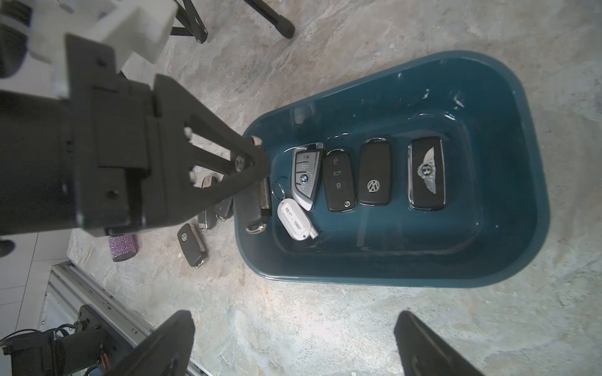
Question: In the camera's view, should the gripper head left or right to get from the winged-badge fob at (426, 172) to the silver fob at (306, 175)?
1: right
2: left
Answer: 2

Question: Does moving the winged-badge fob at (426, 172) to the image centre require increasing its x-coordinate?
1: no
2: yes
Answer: 1

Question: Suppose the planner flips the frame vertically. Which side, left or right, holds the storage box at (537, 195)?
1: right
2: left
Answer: 1

